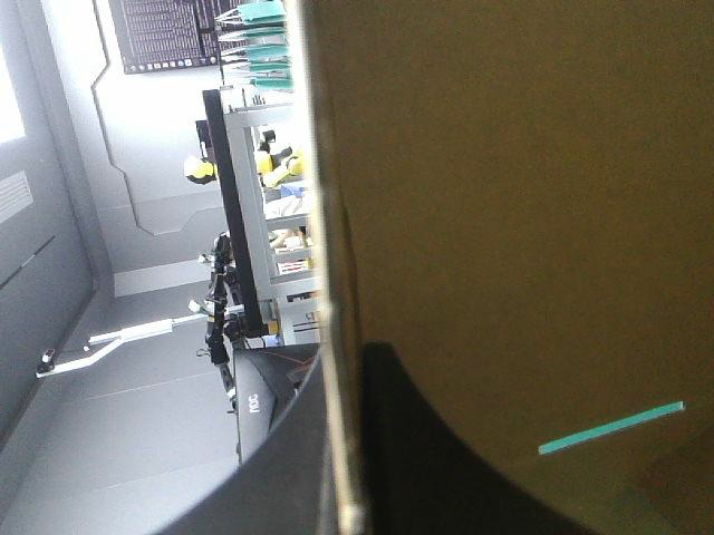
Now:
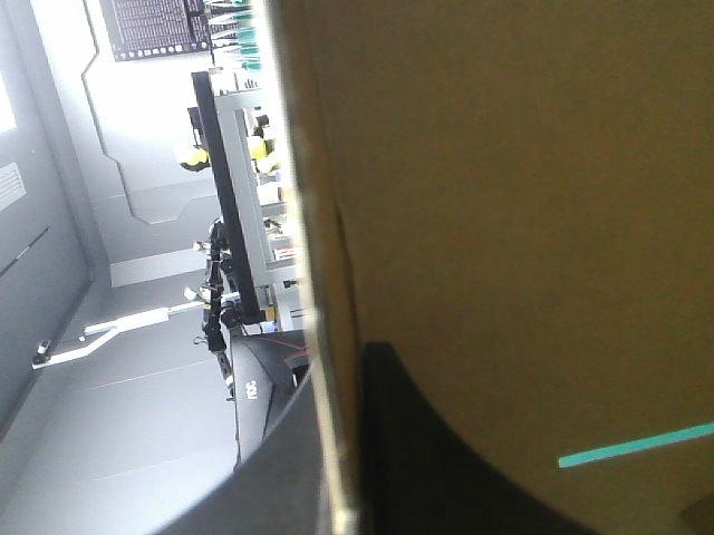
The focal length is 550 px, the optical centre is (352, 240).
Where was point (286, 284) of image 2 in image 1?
[289, 299]
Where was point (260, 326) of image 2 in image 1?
[263, 339]
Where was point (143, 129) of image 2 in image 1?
[150, 141]
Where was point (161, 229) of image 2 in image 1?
[166, 239]
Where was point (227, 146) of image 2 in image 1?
[234, 161]
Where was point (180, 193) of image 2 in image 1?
[185, 204]
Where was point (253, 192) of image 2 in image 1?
[259, 205]
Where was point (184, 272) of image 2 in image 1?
[188, 283]
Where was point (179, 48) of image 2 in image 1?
[188, 62]
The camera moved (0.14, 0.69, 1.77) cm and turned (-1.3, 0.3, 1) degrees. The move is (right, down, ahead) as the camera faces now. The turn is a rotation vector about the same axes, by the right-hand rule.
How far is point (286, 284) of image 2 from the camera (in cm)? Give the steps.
Match in image 1: (289, 299)
Lens distortion: small
Without the rotation = (289, 299) rotated by (1.3, -0.3, -1) degrees = (287, 288)
Shift in y = 288 - 284 = 4 px, too small to triangulate
Depth by eye ≈ 146.2 cm
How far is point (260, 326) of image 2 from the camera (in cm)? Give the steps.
Match in image 1: (263, 339)
Lens distortion: small
Without the rotation = (263, 339) rotated by (1.3, -0.3, -1) degrees = (262, 328)
Shift in x = 262 - 260 = 2 px, too small to triangulate
Depth by eye ≈ 146.7 cm
